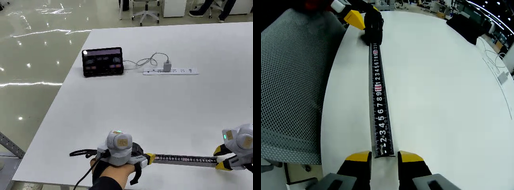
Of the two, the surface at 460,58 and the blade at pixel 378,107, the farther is the surface at 460,58.
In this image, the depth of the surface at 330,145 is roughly 12.3 cm.
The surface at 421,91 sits 17.6 cm from the camera.
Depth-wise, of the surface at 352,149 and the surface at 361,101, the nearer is the surface at 352,149.
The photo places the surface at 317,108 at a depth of 16.0 cm.
